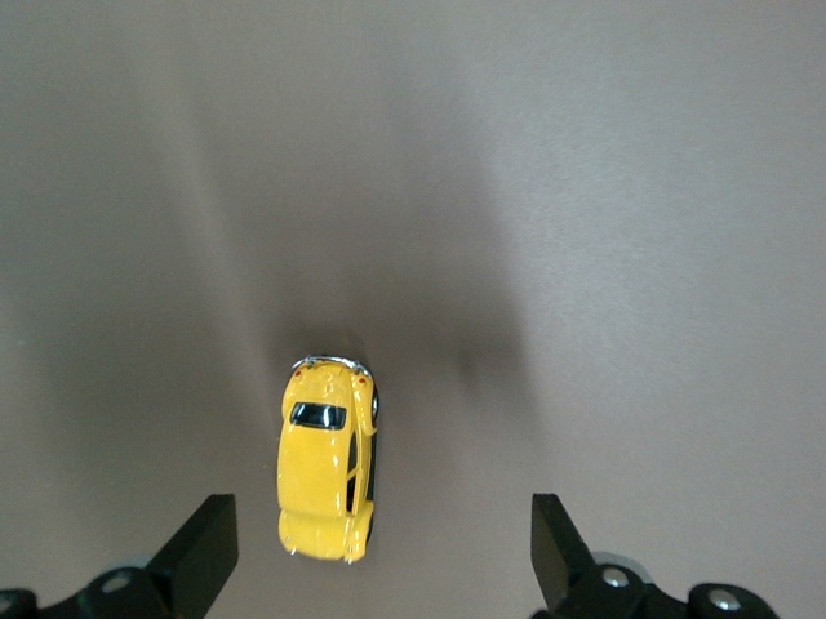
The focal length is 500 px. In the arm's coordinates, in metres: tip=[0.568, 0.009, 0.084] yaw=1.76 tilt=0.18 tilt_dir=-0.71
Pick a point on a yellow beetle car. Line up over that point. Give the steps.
Yellow beetle car: at (331, 396)
Spot straight below the gripper: (423, 398)
Error right in the image ≈ -0.040 m
Error up in the image ≈ 0.009 m
Image right, in the arm's axes = (cos(yaw), sin(yaw)) = (cos(1.76), sin(1.76)) = (-0.188, 0.982)
Image up, in the arm's axes = (-sin(yaw), cos(yaw)) = (-0.982, -0.188)
Move = error right × image right + error up × image up = -0.040 × (-0.188, 0.982) + 0.009 × (-0.982, -0.188) = (-0.001, -0.041) m
New position = tip + move = (0.568, 0.009) + (-0.001, -0.041) = (0.567, -0.032) m
Distance to move = √((-0.001)² + (-0.041)²) = 0.041 m
Lined up before the move (within 0.02 m)? 0.041 ≥ 0.02, so no
